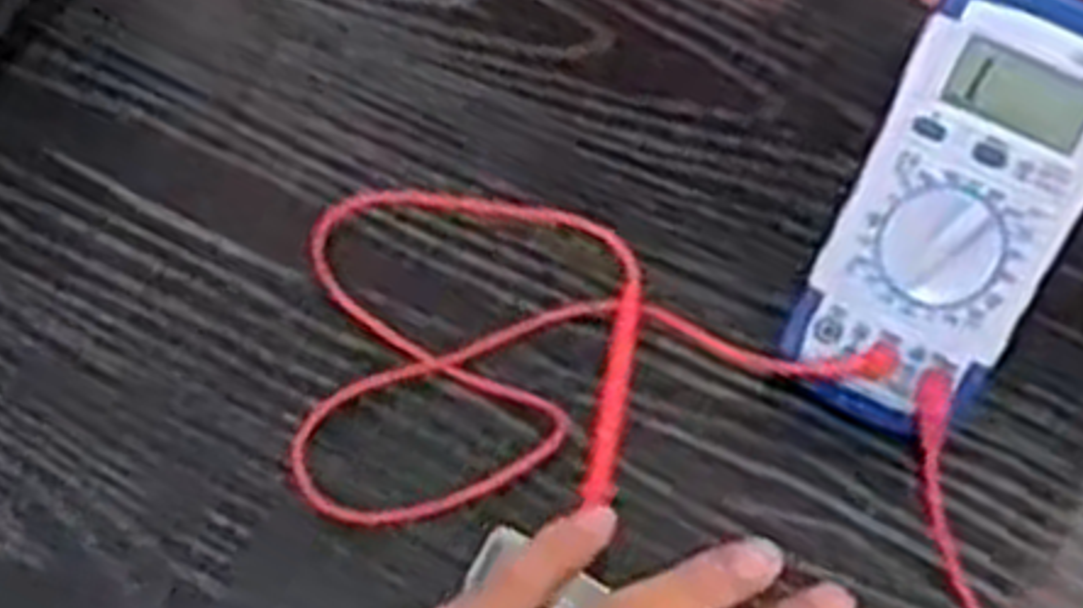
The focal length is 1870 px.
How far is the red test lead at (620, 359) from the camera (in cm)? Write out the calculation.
Endpoints: (324, 297), (896, 352)
Real span ≈ 18.7 cm
Span in the image = √((896 - 324)² + (352 - 297)²) = 575 px
Depth = focal length × real span / span in the image = 1870 × 18.7 / 575 = 60.8 cm
